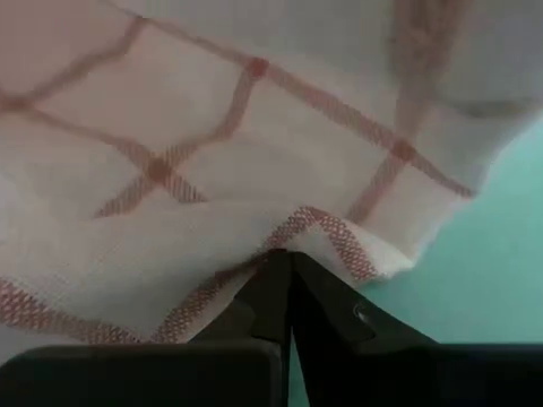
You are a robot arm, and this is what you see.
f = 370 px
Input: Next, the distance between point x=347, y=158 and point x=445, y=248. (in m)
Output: 0.048 meters
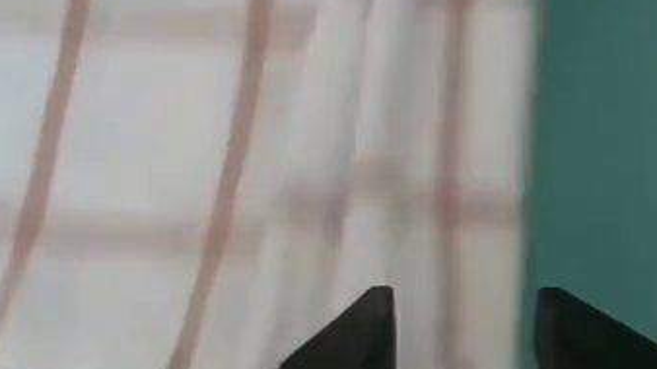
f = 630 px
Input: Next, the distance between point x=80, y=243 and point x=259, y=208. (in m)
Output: 0.051 meters
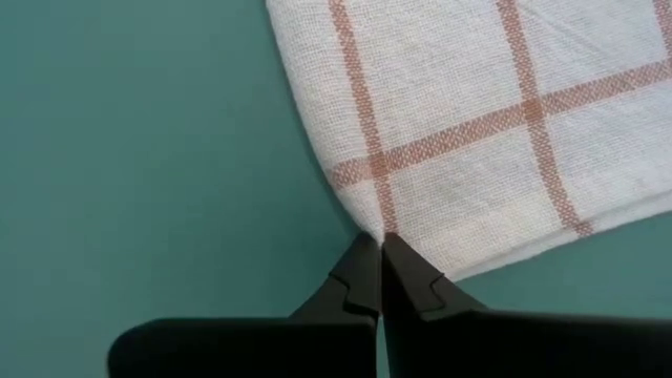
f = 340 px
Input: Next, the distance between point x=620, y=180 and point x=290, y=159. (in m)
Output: 0.113 meters
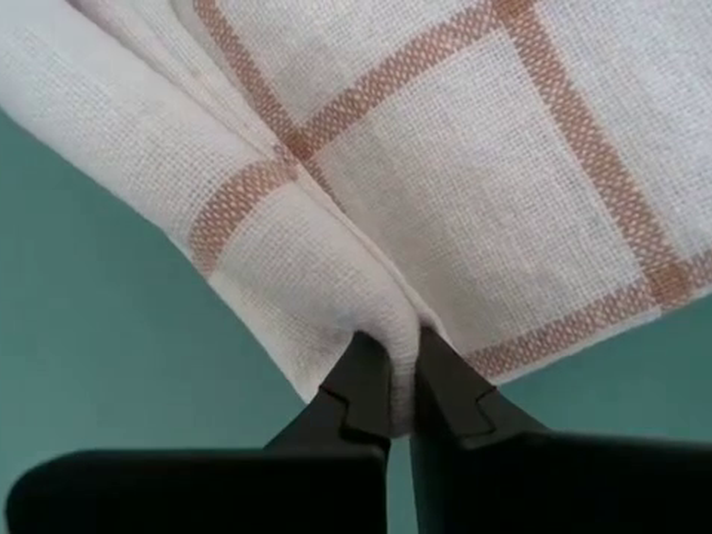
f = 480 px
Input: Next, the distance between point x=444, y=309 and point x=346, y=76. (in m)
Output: 0.062 meters
